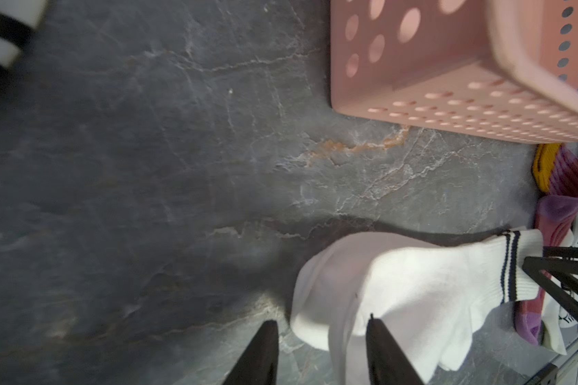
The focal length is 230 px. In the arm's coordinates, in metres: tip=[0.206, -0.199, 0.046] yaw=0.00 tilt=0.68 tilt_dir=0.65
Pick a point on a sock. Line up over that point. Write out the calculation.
Sock: at (469, 272)
Where the gripper would land: (285, 300)
Offset right in the picture ≈ 0.153 m
Offset up in the picture ≈ -0.010 m (measured in the arm's xy plane; from this camera angle, the point appears above the landing spot)
Picture right, in the arm's axes = (cos(yaw), sin(yaw)) = (cos(0.00), sin(0.00)) = (1.000, 0.000)
Picture up, in the arm's axes = (-sin(yaw), cos(yaw)) = (0.000, 1.000)
Move = offset right · picture right + offset up · picture up = 0.153 · (1.000, 0.000) + (-0.010) · (0.000, 1.000) = (0.153, -0.010) m
New position = tip + move = (0.206, -0.199) + (0.153, -0.010) = (0.359, -0.209) m
Distance to move = √(0.153² + (-0.010)²) = 0.153 m
Already lined up (within 0.02 m)? 0.153 ≥ 0.02, so no
